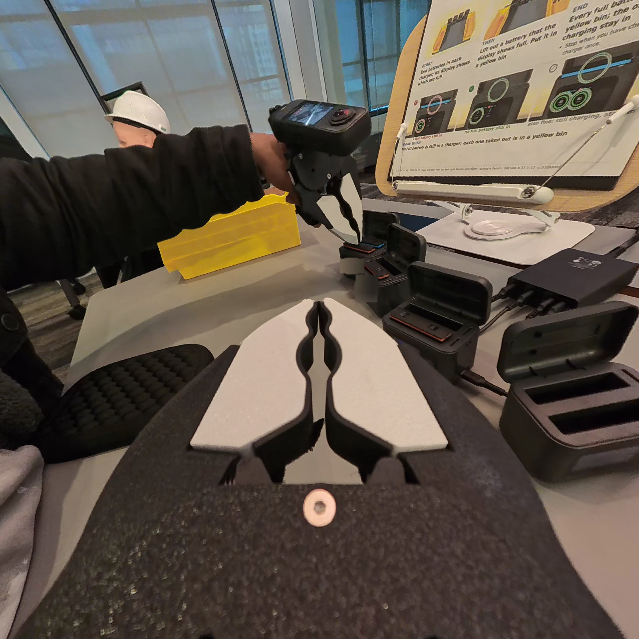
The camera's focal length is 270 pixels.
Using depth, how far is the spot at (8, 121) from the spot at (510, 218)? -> Approx. 418.0 centimeters
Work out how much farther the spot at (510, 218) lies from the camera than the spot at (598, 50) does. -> Approx. 22.6 centimeters
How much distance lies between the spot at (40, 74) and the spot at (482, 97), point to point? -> Approx. 417.4 centimeters
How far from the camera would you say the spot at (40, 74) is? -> Approx. 255.5 centimeters
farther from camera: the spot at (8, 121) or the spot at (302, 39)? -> The spot at (302, 39)
